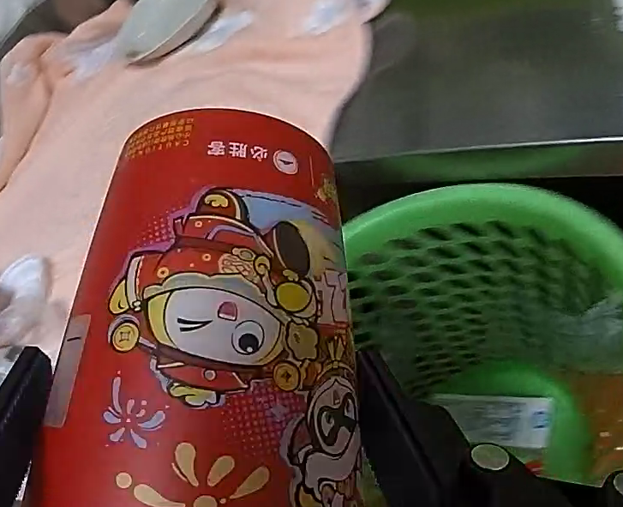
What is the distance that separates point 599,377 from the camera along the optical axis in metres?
0.335

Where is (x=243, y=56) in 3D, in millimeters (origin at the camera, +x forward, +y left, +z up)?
(437, 55, 172)

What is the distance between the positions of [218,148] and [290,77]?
0.302m

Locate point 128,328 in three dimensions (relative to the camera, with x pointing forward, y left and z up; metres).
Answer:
(0.088, 0.032, -0.013)

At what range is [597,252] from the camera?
26.0 cm

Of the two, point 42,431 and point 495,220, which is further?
point 495,220

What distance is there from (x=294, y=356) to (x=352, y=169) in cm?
26.7

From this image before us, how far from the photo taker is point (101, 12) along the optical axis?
2.167 feet

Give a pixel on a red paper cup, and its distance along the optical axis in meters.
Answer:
[222, 383], 0.085 meters

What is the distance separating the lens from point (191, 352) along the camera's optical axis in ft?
0.283

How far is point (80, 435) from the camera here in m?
0.081

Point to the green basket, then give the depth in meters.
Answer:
(524, 322), 0.401 meters

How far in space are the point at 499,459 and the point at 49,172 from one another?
0.604 m

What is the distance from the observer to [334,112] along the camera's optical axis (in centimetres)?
35.2

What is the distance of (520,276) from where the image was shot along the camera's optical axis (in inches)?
13.83

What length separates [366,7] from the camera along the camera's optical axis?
38.2 cm

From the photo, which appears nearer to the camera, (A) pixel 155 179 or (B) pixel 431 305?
(A) pixel 155 179

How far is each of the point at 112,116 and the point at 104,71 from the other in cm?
13.0

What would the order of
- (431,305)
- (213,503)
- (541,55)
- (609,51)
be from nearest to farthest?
(213,503)
(609,51)
(541,55)
(431,305)
